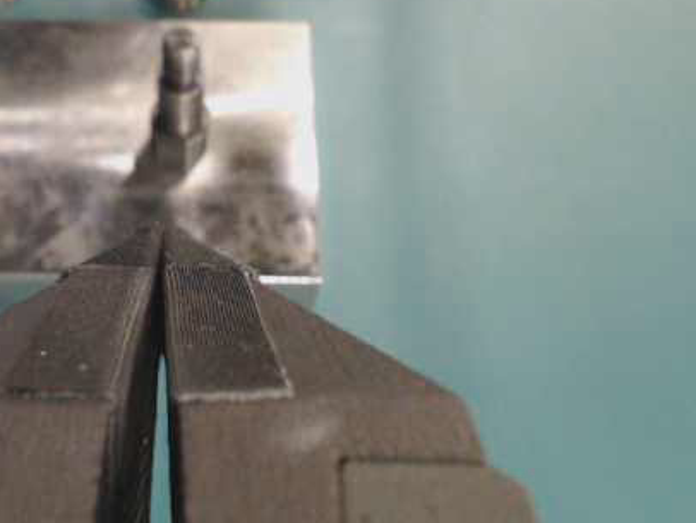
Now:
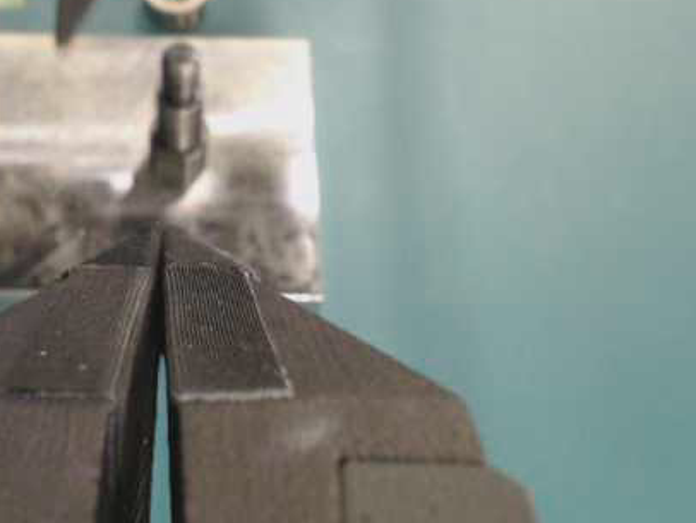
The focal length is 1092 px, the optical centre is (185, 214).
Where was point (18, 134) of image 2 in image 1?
[20, 118]
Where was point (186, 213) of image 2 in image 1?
[187, 197]
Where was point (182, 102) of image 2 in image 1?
[183, 87]
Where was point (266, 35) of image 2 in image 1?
[266, 19]
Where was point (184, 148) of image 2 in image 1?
[184, 133]
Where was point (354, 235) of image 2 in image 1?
[353, 218]
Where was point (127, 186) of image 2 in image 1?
[129, 169]
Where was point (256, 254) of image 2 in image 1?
[256, 237]
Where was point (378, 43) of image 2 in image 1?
[377, 27]
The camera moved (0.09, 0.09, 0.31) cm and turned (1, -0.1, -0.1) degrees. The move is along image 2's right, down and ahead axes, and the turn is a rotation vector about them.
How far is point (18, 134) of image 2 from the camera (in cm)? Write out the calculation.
In image 1: (20, 118)
Lens distortion: small
Without the rotation = (20, 118) rotated by (-1, 0.1, 0.1) degrees = (22, 137)
Shift in x = 22 − 18 = 4 px, too small to triangulate
Estimated depth ≈ 34.9 cm
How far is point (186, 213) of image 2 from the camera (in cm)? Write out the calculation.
In image 1: (187, 197)
Lens distortion: small
Without the rotation = (187, 197) rotated by (-1, 0.1, 0.1) degrees = (189, 216)
Shift in x = 189 − 186 = 3 px, too small to triangulate
Estimated depth ≈ 33.7 cm
